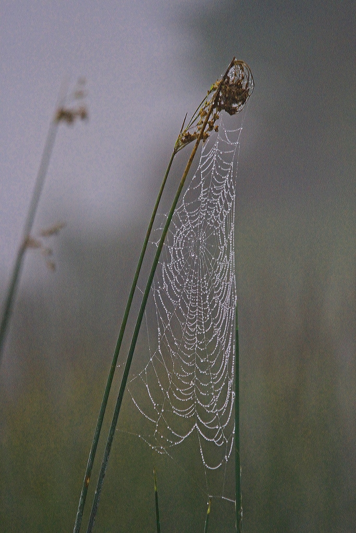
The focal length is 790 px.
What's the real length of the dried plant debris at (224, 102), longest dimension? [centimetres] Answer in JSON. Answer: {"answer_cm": 6.0}
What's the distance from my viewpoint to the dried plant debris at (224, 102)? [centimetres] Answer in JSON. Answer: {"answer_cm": 42.3}
